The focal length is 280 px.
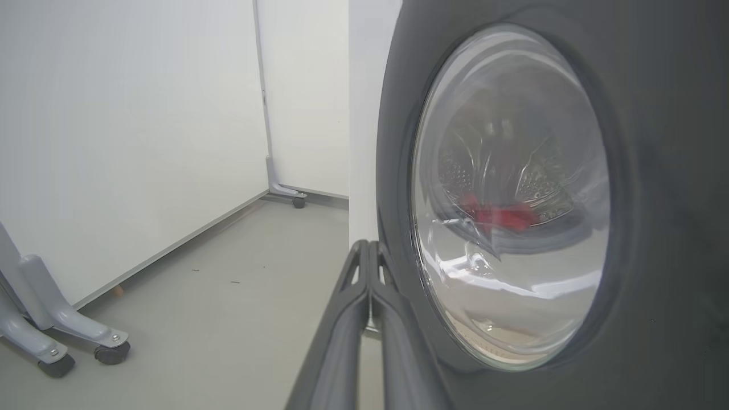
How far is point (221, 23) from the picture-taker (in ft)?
2.787

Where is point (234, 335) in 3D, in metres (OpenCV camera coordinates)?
(-0.283, 0.298, 0.624)

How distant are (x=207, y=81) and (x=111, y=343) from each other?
0.724 m

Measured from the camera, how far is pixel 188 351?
1.907 ft

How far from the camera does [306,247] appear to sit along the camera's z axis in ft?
3.003

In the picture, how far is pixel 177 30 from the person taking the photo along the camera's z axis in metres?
0.740

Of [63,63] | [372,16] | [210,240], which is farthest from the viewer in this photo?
[210,240]

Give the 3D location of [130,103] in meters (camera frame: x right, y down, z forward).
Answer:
(-0.574, -0.246, 0.677)

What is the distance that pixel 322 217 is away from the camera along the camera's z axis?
108.7 cm

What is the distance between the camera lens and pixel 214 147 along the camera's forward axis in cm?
91.8

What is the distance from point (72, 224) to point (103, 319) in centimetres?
23.8

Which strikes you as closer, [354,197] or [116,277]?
[354,197]

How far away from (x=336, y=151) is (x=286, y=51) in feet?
1.245

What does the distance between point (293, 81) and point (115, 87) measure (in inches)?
20.14

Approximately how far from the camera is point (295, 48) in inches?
36.94

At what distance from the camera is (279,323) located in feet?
2.162

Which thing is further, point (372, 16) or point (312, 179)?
point (312, 179)

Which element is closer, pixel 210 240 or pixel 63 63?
pixel 63 63

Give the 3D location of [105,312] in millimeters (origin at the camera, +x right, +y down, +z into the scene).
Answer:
(-633, 273, 673)

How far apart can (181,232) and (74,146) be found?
35.9 centimetres

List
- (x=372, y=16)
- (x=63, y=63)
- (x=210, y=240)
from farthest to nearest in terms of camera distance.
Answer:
(x=210, y=240), (x=63, y=63), (x=372, y=16)

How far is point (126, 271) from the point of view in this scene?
74.6cm

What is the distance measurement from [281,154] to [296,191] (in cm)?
16.4
